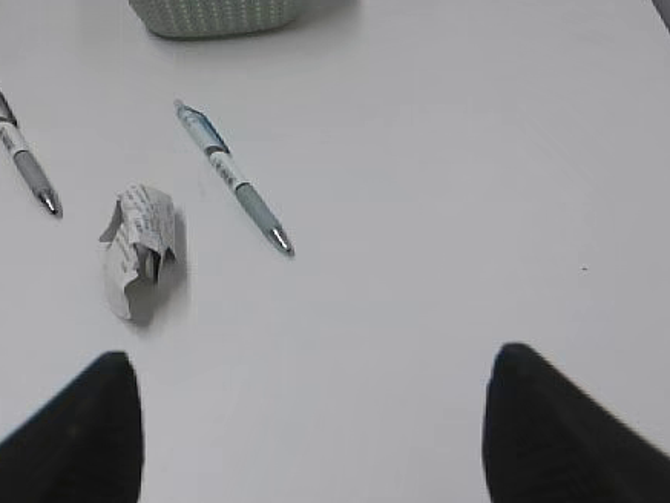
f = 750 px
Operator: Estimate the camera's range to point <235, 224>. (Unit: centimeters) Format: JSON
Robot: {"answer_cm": 43.3}
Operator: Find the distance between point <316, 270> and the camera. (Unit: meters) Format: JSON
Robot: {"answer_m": 0.412}
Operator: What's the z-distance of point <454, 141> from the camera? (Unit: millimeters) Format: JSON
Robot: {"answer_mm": 469}
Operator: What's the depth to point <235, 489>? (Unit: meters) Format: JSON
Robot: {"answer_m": 0.340}
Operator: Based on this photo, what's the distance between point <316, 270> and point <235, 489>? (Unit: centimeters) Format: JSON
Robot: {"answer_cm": 12.6}
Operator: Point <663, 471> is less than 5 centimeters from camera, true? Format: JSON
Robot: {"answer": false}
